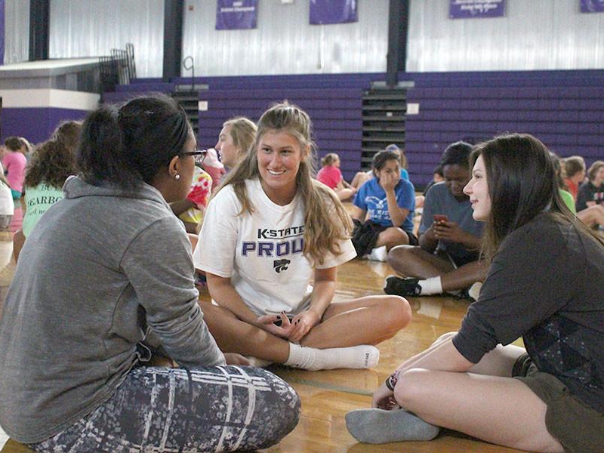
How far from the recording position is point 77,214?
167 cm

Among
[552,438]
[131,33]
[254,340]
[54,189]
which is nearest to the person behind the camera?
[552,438]

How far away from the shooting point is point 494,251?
1.98 m

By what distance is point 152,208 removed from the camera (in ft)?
5.61

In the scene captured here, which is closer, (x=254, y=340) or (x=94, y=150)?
(x=94, y=150)

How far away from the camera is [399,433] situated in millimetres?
2091

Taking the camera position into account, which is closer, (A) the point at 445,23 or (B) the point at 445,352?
(B) the point at 445,352

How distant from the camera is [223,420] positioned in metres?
1.81

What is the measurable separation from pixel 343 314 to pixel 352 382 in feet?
0.90

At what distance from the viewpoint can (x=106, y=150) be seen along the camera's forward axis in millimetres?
1692

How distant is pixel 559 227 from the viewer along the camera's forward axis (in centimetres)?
184

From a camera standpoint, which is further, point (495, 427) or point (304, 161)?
point (304, 161)

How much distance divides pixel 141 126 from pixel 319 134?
12.8m

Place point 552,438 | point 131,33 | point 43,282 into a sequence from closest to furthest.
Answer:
point 43,282
point 552,438
point 131,33

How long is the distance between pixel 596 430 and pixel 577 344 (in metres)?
0.26

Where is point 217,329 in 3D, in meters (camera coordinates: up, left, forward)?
(-0.38, 0.31, 2.64)

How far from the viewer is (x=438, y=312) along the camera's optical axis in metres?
4.00

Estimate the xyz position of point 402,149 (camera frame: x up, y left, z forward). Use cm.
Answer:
(147, -190, 1357)

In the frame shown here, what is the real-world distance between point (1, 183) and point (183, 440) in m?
4.79

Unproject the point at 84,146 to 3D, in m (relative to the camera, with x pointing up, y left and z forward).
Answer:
(0.19, 0.52, 1.71)

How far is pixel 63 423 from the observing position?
5.56ft

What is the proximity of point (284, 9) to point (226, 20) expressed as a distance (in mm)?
1349

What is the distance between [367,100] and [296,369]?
11.5 m
